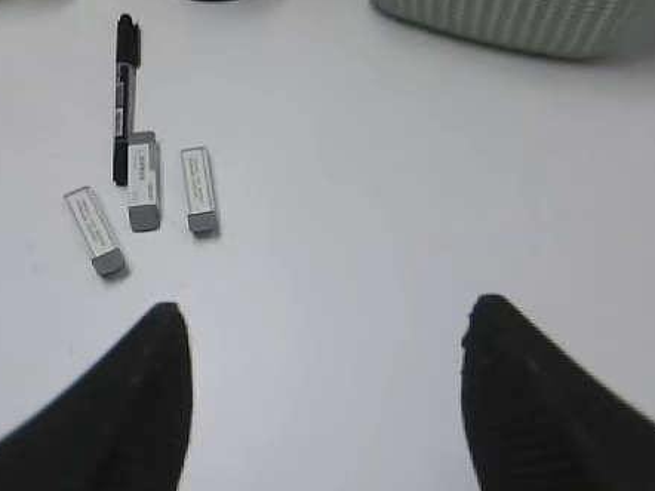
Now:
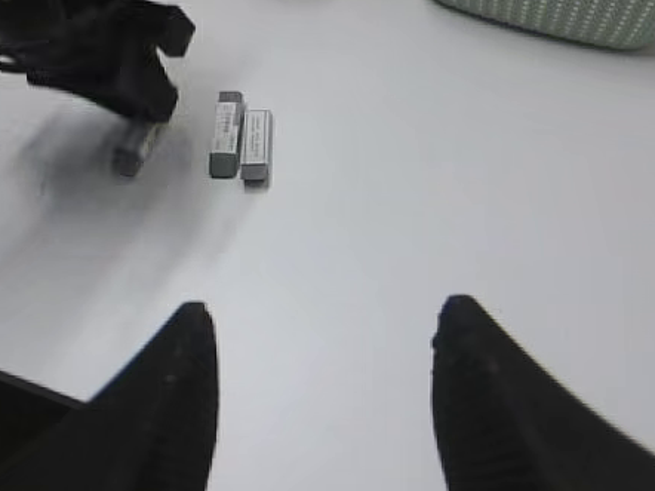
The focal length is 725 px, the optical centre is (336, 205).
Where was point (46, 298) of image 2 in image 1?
out of view
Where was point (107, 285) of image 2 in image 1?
[45, 362]
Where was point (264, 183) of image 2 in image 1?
[214, 231]
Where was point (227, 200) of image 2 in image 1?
[171, 255]
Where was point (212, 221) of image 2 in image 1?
[156, 281]
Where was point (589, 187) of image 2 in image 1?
[547, 218]
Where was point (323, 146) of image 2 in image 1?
[271, 186]
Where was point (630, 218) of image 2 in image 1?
[590, 250]
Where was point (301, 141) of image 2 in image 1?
[247, 182]
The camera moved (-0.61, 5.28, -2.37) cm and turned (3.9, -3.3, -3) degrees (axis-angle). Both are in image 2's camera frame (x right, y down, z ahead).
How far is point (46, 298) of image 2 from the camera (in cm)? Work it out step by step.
Match in image 1: out of view, so can't triangulate
Depth ≈ 38.2 cm
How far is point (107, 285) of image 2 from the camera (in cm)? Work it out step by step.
Match in image 1: (45, 362)
Lens distortion: small
Corrected for the turn = (45, 362) rotated by (-3.9, 3.3, 3) degrees = (79, 396)
Shift in y = 396 - 285 = 111 px
Pixels from centre = 396 - 205 = 191 px
Depth = (focal length * move down - pixels from centre * move ahead) / shift = (725 * 5.28 - 191 * (-2.37)) / 111 = (3828 - (-452.67)) / 111 = 4280.67 / 111 = 38.6 cm
